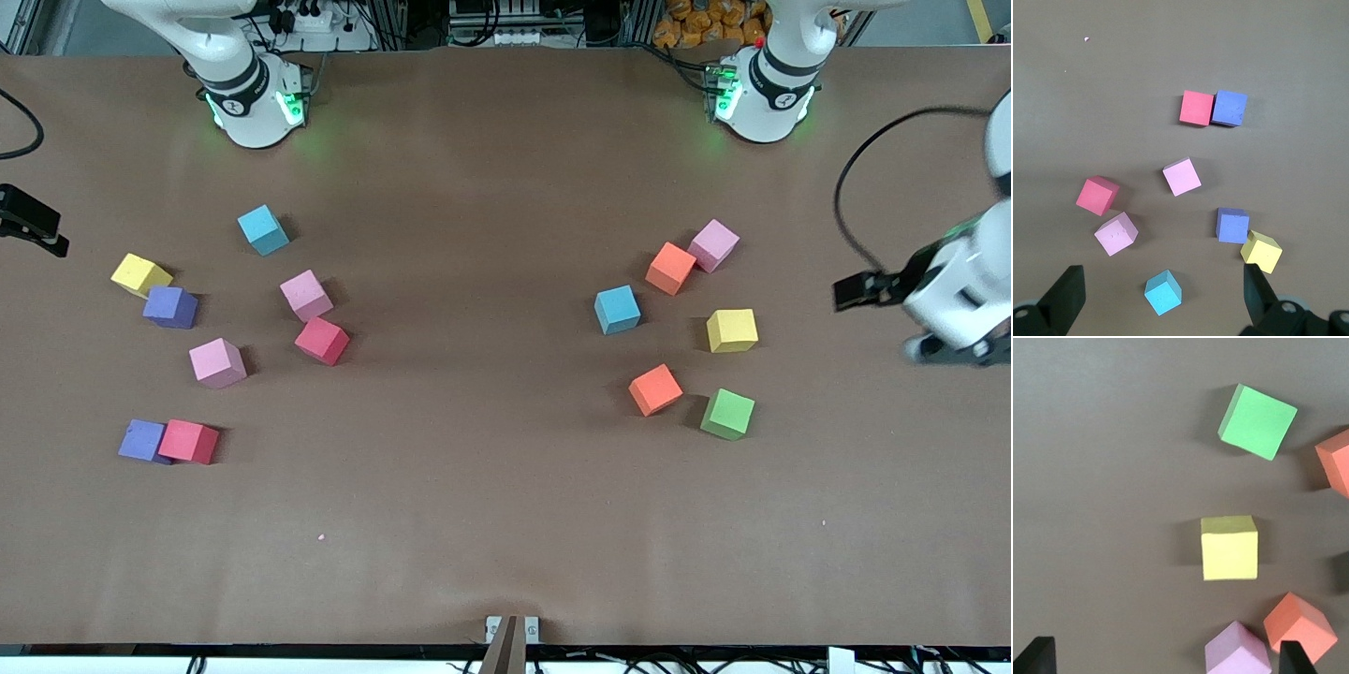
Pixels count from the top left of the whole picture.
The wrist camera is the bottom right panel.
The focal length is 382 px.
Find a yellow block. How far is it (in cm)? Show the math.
Location: (1228, 547)
Opposite edges: (1229, 516), (1229, 579)
Apparent size = 579 − 516 = 63 px
Actual size ≈ 8.0 cm
Depth = focal length × actual size ÷ apparent size = 382 × 8.0 ÷ 63 = 48.5 cm
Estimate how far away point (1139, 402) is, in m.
0.448
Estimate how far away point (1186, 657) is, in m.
0.565
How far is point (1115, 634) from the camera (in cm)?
55.2
